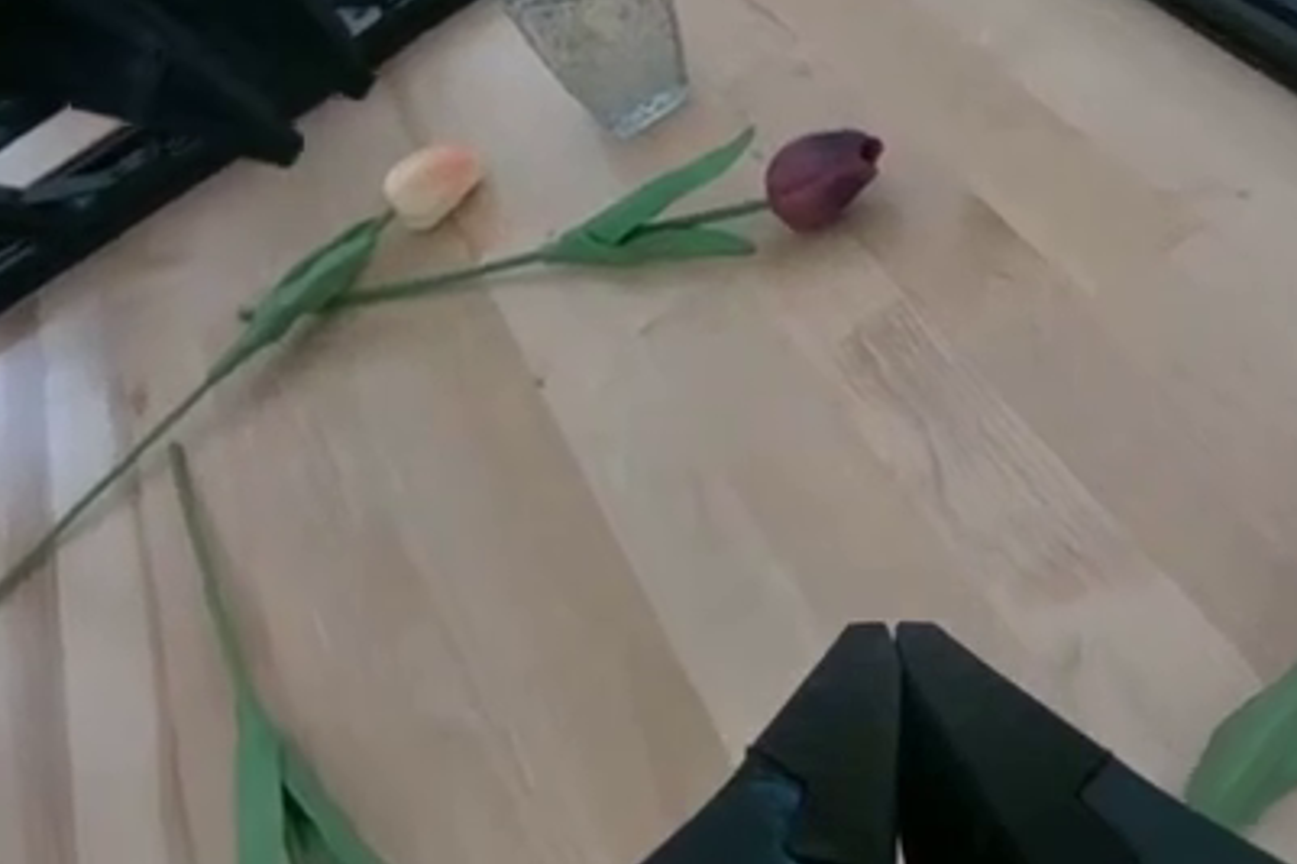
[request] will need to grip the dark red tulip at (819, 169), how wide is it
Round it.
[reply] 4 centimetres
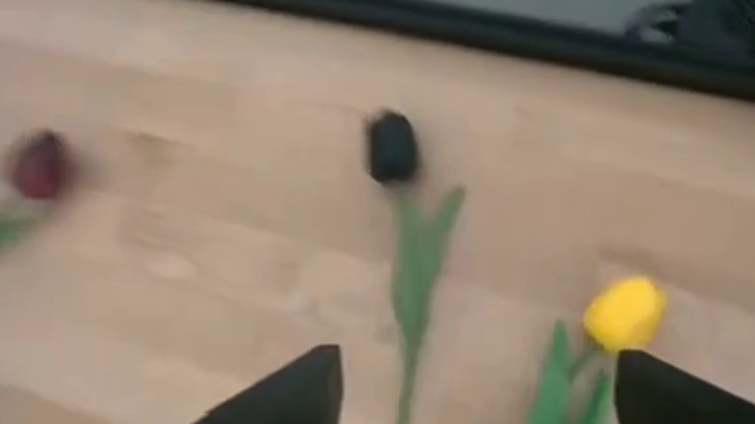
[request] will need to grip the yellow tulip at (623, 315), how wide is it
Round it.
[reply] 4 centimetres
